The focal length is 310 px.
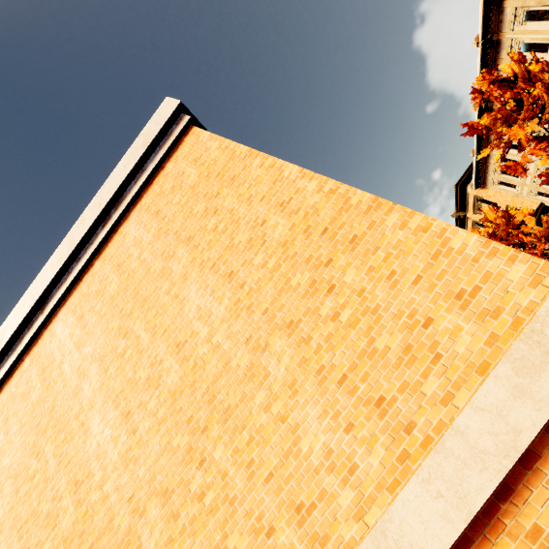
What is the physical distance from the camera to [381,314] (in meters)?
2.95

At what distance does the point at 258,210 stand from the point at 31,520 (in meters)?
5.35

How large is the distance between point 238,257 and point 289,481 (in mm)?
2557

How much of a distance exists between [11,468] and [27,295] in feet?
10.2

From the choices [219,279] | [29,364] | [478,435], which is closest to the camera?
[478,435]

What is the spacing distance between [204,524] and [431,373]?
8.62 feet

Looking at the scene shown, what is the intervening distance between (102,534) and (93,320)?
302 cm

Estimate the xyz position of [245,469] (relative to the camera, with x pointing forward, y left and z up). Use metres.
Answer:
(3.05, 0.29, -1.92)

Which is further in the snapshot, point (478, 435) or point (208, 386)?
point (208, 386)

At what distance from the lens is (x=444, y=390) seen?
8.19ft

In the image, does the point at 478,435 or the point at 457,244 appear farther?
the point at 457,244

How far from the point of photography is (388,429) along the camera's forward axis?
8.49 ft

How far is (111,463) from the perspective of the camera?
3.91m

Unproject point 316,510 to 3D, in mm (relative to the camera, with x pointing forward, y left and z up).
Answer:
(2628, -349, -2000)

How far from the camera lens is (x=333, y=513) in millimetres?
2561

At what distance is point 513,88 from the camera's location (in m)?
14.3

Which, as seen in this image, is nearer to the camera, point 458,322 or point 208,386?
point 458,322

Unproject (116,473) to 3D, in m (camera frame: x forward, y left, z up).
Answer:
(3.81, 1.97, -2.48)

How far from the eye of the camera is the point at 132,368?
171 inches

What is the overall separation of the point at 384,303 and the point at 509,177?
107 feet

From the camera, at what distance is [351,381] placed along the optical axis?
9.38 feet

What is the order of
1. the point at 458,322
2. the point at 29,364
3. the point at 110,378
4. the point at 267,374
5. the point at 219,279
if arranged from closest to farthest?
the point at 458,322, the point at 267,374, the point at 219,279, the point at 110,378, the point at 29,364

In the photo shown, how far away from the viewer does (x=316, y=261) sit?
3.50m
